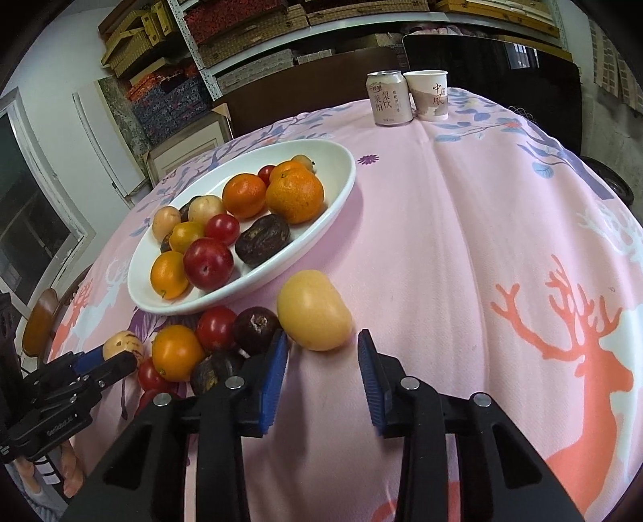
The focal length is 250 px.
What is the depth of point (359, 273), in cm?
16.2
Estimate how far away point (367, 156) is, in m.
0.271
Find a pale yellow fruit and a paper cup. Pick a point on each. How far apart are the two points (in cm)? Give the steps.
Pale yellow fruit: pixel (314, 308), depth ≈ 11.5 cm
Paper cup: pixel (428, 96), depth ≈ 28.0 cm
Offset across the image ≈ 33.1 cm
Depth offset = 28.0 - 11.5 = 16.5 cm
Total distance = sqrt(offset across the image^2 + depth offset^2) = sqrt(33.1^2 + 16.5^2) = 37.0 cm
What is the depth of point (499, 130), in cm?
22.2
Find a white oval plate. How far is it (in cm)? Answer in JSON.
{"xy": [322, 160], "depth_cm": 24.7}
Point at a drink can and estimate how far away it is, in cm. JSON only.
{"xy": [387, 98], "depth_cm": 29.2}
